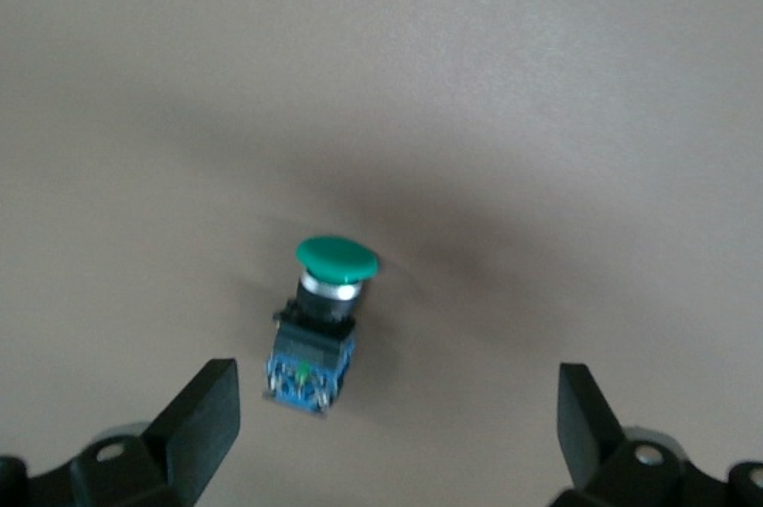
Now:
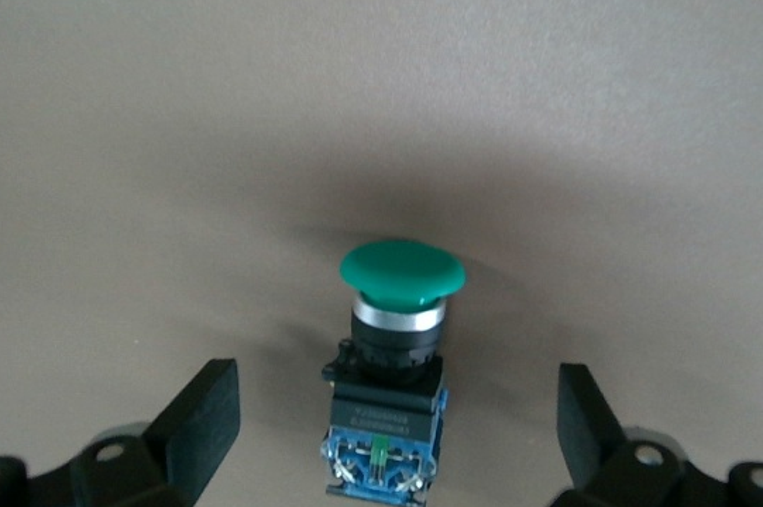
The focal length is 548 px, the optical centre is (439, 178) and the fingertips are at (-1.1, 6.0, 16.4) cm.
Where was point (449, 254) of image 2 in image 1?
[371, 251]
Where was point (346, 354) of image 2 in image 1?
[290, 308]
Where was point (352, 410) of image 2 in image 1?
[288, 343]
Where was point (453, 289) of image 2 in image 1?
[369, 275]
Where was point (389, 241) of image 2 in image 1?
[333, 237]
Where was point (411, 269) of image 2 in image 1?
[343, 258]
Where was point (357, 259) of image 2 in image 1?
[308, 246]
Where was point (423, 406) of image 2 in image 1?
[335, 347]
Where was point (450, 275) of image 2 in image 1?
[369, 265]
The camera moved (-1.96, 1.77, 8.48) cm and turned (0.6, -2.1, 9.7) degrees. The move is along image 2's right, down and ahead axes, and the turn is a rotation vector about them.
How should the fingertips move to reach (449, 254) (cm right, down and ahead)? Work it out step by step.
In image 1: (371, 251)
Lens distortion: small
Corrected for the turn = (371, 251) rotated by (-0.6, 2.1, -9.7) degrees = (405, 265)
Disparity in x = 405 − 449 = -44 px
Pixels from centre = 405 − 439 = -34 px
Depth = (focal length × move right − pixels from centre × move ahead) ÷ disparity = (548 × (-1.96) − (-34) × 8.48) ÷ (-44) = (-1074.08 − (-288.32)) ÷ (-44) = -785.76 ÷ (-44) = 17.9 cm
Right of the camera = (x − centre x) × depth ÷ focal length = (449 − 439) × 17.9 ÷ 548 = 0.3 cm
Down from the camera = (y − centre y) × depth ÷ focal length = (254 − 178) × 17.9 ÷ 548 = 2.5 cm
Offset = (right, down, depth) − fingertips = (0.3, 2.5, 17.9) − (-1.1, 6.0, 16.4) = (1.4, -3.5, 1.5) cm
Between the fingers? no
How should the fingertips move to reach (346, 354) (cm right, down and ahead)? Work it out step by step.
In image 1: (290, 308)
Lens distortion: small
Corrected for the turn = (290, 308) rotated by (-0.6, 2.1, -9.7) degrees = (335, 334)
Disparity in y = 334 − 354 = -20 px
Pixels from centre = 334 − 178 = 156 px
Depth = (focal length × move down − pixels from centre × move ahead) ÷ disparity = (548 × 1.77 − 156 × 8.48) ÷ (-20) = (969.96 − 1322.88) ÷ (-20) = -352.92 ÷ (-20) = 17.6 cm
Right of the camera = (x − centre x) × depth ÷ focal length = (346 − 439) × 17.6 ÷ 548 = -3.0 cm
Down from the camera = (y − centre y) × depth ÷ focal length = (354 − 178) × 17.6 ÷ 548 = 5.7 cm
Offset = (right, down, depth) − fingertips = (-3.0, 5.7, 17.6) − (-1.1, 6.0, 16.4) = (-1.9, -0.3, 1.2) cm
Between the fingers? maybe
